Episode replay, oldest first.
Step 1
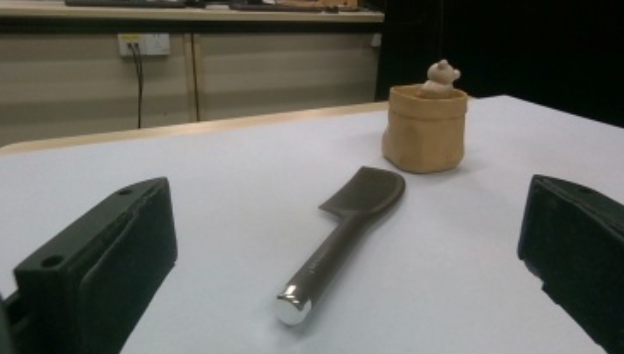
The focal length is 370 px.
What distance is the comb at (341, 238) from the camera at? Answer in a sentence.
The comb at (341, 238) has a depth from the camera of 251 millimetres.
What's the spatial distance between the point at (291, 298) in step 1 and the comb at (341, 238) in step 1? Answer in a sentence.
The point at (291, 298) in step 1 and the comb at (341, 238) in step 1 are 68 millimetres apart.
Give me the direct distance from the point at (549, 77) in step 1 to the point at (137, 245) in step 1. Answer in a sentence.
The point at (549, 77) in step 1 and the point at (137, 245) in step 1 are 1244 millimetres apart.
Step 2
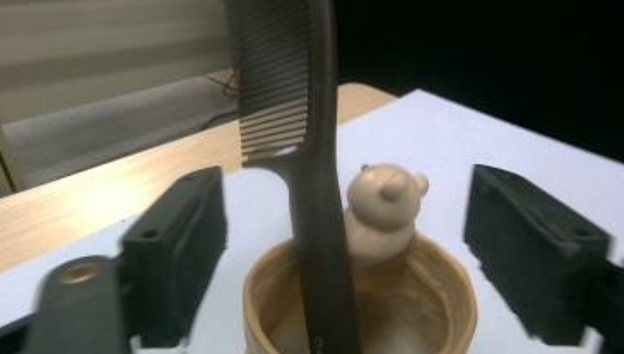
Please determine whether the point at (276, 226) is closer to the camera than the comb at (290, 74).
No
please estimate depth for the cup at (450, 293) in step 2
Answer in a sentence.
Measured from the camera, the cup at (450, 293) in step 2 is 131 millimetres away.
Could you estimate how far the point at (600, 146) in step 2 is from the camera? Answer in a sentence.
Measured from the camera, the point at (600, 146) in step 2 is 730 millimetres away.
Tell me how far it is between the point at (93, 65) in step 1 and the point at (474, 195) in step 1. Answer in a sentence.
distance from the point at (93, 65) in step 1 to the point at (474, 195) in step 1 is roughly 1336 millimetres
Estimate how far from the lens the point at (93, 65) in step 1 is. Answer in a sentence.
The range from the camera to the point at (93, 65) in step 1 is 1249 millimetres.
